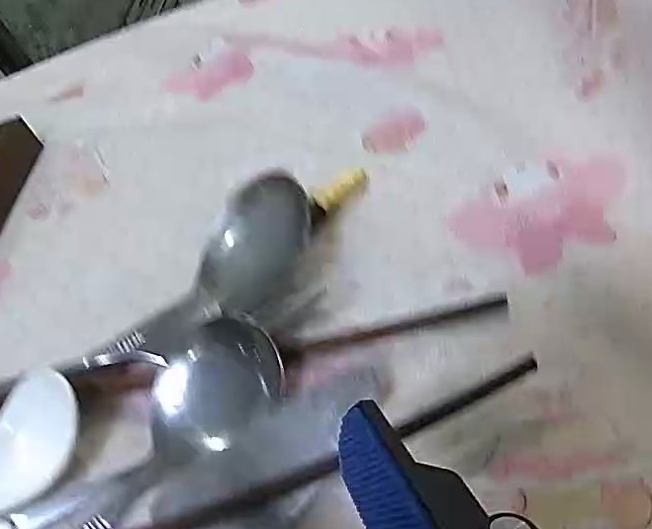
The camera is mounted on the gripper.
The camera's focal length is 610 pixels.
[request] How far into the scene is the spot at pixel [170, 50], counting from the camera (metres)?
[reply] From where the picture was taken, the spot at pixel [170, 50] is about 0.365 metres away.
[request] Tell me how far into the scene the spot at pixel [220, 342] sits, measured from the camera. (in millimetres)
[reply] The estimated depth of the spot at pixel [220, 342] from the camera is 180 millimetres.
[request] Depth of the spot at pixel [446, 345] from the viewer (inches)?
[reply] The distance from the camera to the spot at pixel [446, 345] is 7.5 inches.
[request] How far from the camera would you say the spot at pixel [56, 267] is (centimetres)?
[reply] Looking through the camera, the spot at pixel [56, 267] is about 26.7 centimetres away.
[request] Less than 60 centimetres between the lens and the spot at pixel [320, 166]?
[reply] Yes
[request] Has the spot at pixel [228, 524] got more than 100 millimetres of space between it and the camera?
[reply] Yes
